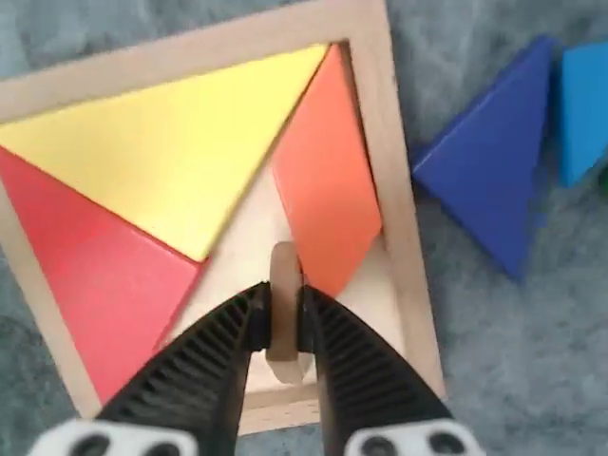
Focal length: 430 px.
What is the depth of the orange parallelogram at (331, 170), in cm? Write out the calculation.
Real size: about 2.6 cm
Edge pixels: (275, 183), (367, 163)
Size in the image = sqrt((367 - 275)^2 + (183 - 163)^2) = 94 px
Depth = focal length * real size / size in the image = 430 * 2.6 / 94 = 11.9 cm
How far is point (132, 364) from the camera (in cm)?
14.1
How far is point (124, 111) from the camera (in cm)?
11.8
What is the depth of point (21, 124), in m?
0.12
